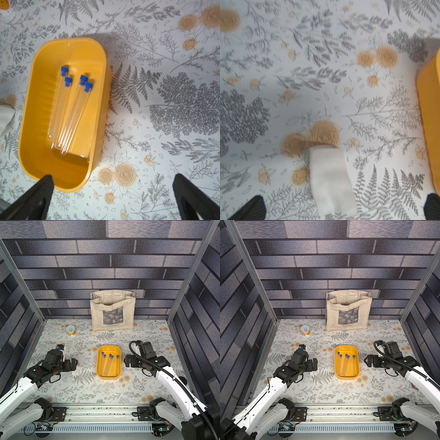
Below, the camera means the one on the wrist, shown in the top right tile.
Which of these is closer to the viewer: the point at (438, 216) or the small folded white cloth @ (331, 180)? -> That's the point at (438, 216).
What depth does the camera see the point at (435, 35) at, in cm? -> Around 31.1 centimeters.
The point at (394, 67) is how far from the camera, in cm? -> I'd estimate 28.0 centimeters.
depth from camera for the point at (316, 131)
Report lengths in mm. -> 236 millimeters.
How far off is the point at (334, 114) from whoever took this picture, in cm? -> That's 24.6 centimeters.
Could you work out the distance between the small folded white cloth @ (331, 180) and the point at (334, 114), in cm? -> That's roughly 8.7 centimeters.
